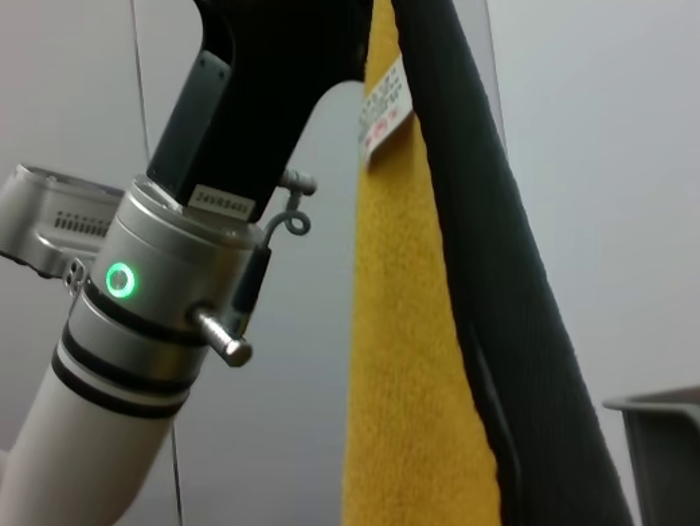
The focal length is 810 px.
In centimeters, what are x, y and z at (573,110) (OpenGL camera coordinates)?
(22.7, 15.4, -82.9)

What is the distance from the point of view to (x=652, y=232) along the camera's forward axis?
0.741 meters

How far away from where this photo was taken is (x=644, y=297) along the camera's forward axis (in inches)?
29.58

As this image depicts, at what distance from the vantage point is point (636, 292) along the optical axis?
2.492 ft

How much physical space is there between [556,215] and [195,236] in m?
0.619

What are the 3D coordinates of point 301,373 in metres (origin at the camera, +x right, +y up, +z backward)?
(-0.047, -0.106, -0.785)

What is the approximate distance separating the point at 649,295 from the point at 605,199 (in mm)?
105

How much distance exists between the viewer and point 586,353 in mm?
822

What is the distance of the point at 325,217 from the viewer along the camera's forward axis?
2.697 feet

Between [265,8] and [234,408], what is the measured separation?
1.774 ft

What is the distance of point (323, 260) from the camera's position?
0.814m

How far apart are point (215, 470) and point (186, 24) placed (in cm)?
42.8

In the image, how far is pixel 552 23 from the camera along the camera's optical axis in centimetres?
85.4

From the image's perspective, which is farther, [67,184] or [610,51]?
[610,51]

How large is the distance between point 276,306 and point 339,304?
0.065 meters

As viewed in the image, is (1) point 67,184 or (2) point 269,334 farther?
(2) point 269,334

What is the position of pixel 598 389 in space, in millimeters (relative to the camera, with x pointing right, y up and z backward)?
(245, -125, -807)

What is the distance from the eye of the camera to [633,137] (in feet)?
2.485

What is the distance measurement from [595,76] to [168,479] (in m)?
0.552

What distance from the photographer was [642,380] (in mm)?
755
